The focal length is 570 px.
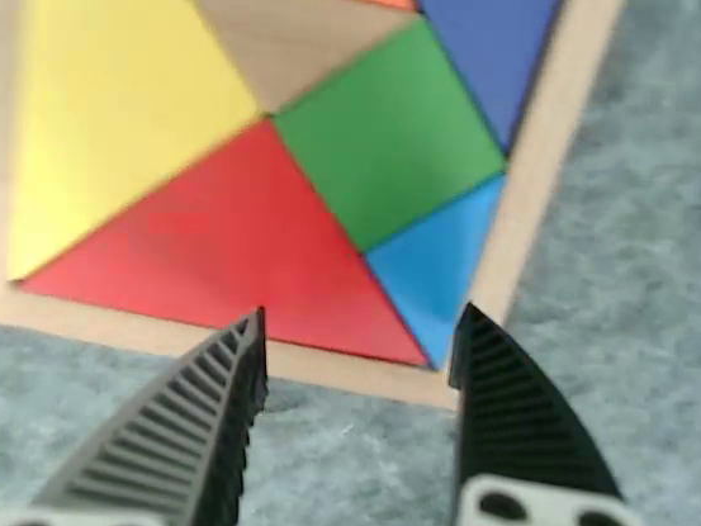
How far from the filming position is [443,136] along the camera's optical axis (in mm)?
118

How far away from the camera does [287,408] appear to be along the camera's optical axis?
0.152 metres

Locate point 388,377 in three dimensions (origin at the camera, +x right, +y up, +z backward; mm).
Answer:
(9, -27, -139)

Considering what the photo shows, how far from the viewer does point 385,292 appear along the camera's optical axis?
0.132m

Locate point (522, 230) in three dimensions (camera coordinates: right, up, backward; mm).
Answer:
(37, 7, -125)

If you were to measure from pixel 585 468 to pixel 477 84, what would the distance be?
0.239ft

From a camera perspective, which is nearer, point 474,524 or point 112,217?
point 474,524

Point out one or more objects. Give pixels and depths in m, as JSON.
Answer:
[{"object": "yellow triangle", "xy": [117, 90], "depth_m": 0.114}, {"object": "dark blue triangle", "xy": [482, 14], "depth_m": 0.111}, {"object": "wood-coloured triangle", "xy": [274, 32], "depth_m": 0.112}, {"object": "red triangle", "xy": [231, 255], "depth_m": 0.128}, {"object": "square wooden tray", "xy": [553, 140], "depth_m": 0.119}, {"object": "green square", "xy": [388, 133], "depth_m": 0.118}]

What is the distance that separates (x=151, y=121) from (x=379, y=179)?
0.161 ft

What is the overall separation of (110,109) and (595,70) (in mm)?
97

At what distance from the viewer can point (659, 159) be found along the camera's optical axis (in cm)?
13.0

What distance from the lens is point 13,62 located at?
4.40 inches

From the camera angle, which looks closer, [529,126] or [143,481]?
[143,481]

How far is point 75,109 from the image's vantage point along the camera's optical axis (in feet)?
0.379

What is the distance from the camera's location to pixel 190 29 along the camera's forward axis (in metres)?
0.111

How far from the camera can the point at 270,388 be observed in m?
0.150

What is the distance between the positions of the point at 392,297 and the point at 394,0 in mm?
62

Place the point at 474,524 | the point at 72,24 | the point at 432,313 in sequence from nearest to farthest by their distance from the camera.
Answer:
the point at 474,524, the point at 72,24, the point at 432,313
